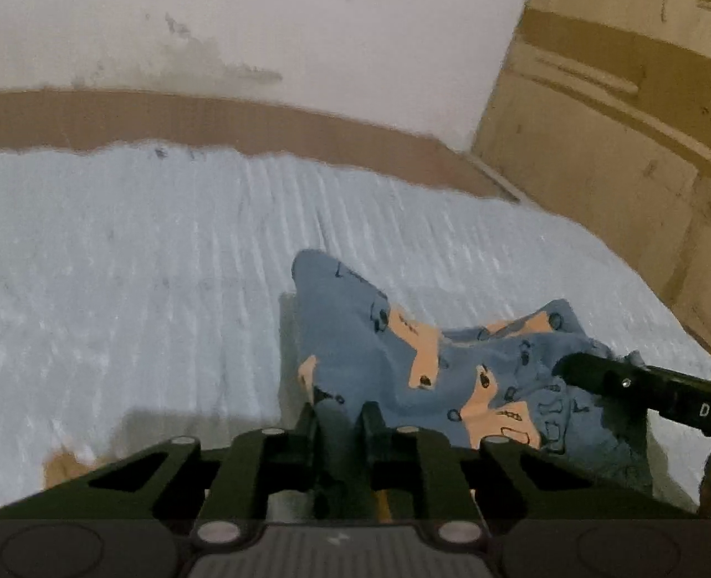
Query: Can you tell how far the light blue bedspread at column 116, row 285 is from the camera in centimetres? Leave out the unit.
Result: 27.4
Query: How far from the camera would you say the surface at column 301, row 224 is in centimetres? Leave out the unit.
Result: 42.3
Query: Of the white wall at column 226, row 11 and the wooden panel at column 657, row 151, which is a longer way from the camera?
Result: white wall
Query: Check whether the distance from the camera to the surface at column 264, row 15 exceeds 70cm. Yes or no?
Result: Yes
